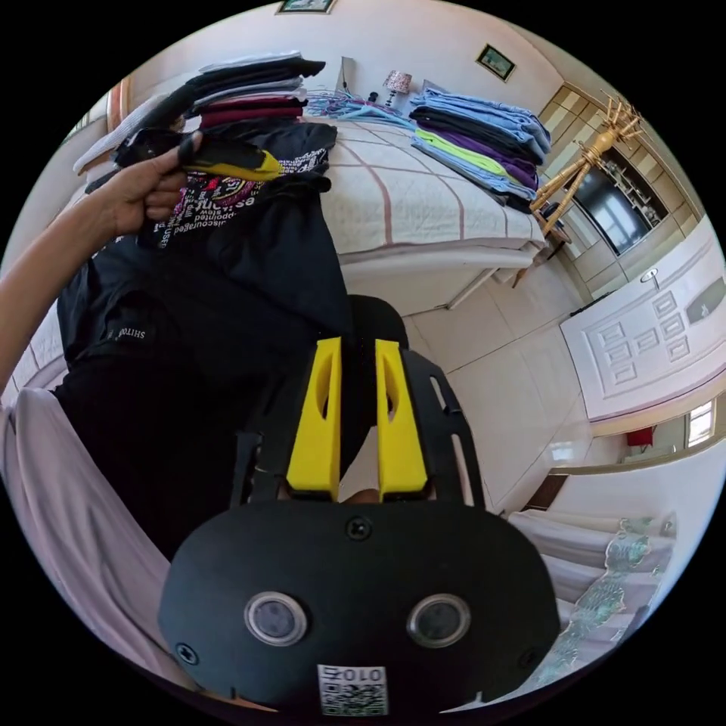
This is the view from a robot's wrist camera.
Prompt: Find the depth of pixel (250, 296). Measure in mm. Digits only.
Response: 191

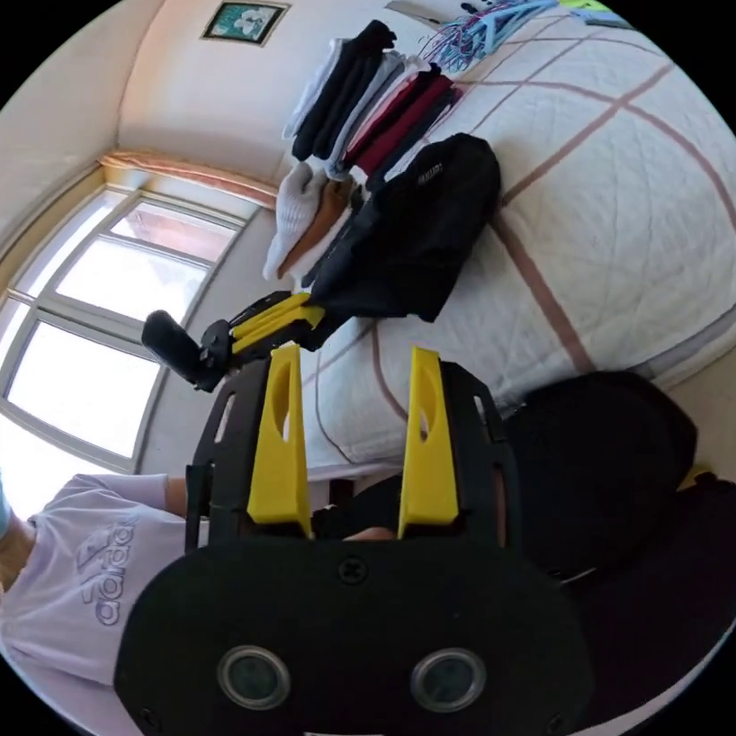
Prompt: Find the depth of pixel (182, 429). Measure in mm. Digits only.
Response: 978

